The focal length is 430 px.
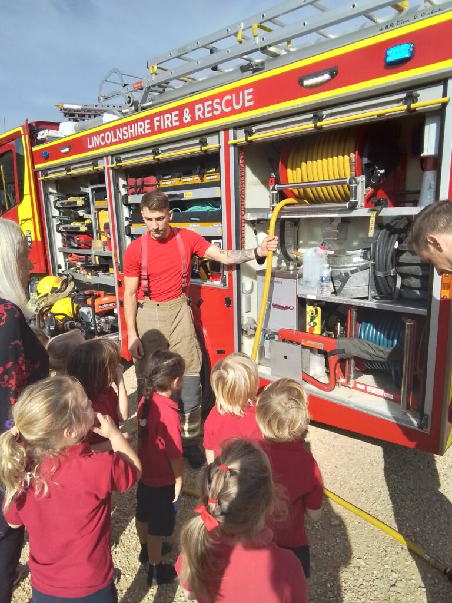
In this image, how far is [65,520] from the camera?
1.42m

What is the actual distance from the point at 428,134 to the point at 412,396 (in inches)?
61.3

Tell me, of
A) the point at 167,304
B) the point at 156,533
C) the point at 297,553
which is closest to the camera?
the point at 297,553

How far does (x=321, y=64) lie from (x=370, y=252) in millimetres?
1220

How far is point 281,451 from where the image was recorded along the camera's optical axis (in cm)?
171

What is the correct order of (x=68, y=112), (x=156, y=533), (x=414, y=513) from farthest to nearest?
(x=68, y=112) → (x=414, y=513) → (x=156, y=533)

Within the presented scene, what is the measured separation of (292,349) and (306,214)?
39.5 inches

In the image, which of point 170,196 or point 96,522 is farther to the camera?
point 170,196

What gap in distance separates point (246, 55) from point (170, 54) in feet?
2.96

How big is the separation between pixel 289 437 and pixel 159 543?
101cm

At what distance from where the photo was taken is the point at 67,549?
144cm

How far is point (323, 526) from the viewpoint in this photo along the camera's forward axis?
2572 mm

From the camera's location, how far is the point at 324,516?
2.64 meters

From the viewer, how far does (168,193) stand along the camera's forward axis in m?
3.92

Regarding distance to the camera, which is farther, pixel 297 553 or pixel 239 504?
pixel 297 553

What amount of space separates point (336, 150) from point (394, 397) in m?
1.71

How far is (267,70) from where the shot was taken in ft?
9.43

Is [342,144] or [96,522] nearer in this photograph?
[96,522]

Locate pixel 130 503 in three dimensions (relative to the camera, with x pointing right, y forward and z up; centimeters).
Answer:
(-64, 290, -135)

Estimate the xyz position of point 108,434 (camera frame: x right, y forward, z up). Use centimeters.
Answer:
(-44, 162, -50)

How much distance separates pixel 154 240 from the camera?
3264 mm

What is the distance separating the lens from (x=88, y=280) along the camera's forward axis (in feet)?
17.0

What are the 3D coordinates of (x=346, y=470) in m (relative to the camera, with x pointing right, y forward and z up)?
(0.86, 3.07, -1.20)
